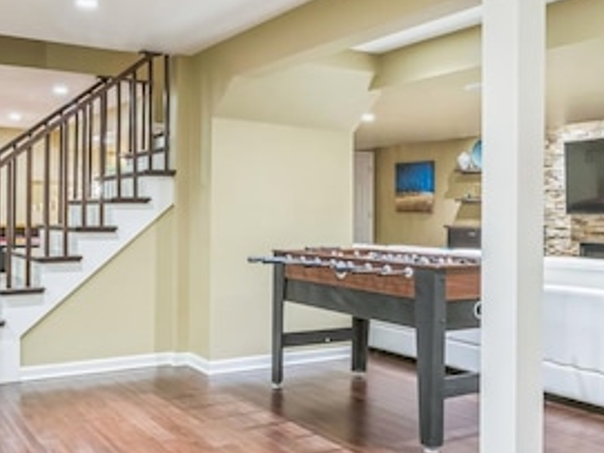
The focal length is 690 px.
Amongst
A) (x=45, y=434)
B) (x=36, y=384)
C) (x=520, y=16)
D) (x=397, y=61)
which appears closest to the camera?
(x=520, y=16)

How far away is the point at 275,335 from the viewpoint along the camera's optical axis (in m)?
4.81

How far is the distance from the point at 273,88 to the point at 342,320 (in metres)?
2.04

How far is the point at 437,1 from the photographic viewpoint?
3.18 meters

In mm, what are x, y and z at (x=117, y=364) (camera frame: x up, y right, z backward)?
(-1059, -1429, -5182)

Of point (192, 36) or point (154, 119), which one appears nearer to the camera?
point (192, 36)

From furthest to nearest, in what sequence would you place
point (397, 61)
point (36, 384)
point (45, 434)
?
point (397, 61), point (36, 384), point (45, 434)

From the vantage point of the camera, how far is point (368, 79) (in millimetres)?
5742

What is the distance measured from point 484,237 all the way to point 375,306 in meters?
1.13

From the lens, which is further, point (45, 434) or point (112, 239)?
point (112, 239)

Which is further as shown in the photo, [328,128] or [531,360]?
[328,128]

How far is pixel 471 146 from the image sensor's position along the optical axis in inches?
413

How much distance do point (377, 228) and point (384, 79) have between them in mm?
6932

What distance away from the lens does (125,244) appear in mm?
5234

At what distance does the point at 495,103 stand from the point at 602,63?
284 centimetres

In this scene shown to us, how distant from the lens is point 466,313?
12.2 feet

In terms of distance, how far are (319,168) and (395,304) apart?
2216mm

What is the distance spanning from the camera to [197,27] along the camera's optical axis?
181 inches

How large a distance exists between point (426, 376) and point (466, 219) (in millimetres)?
7445

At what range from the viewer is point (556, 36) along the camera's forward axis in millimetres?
4257

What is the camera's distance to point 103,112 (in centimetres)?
517

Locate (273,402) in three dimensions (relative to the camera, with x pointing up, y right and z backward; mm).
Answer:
(-1121, -197, -4398)

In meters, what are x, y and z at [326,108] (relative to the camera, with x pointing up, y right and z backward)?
(0.97, 0.19, -5.66)
